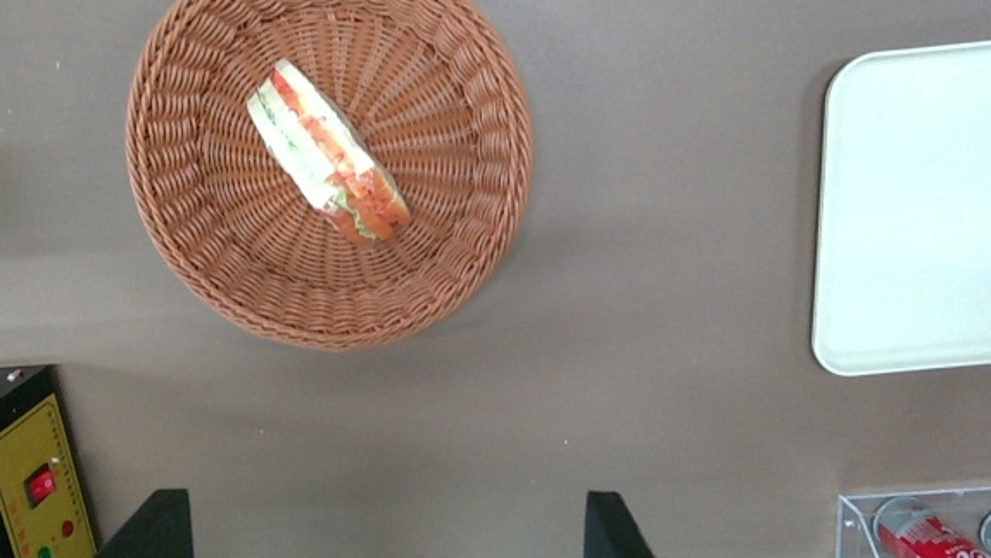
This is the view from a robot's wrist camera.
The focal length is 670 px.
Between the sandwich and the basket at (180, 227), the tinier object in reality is the sandwich.
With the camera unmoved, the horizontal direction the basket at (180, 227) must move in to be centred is right.
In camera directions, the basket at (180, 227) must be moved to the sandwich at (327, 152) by 13 cm right, 4 cm up and 9 cm back.
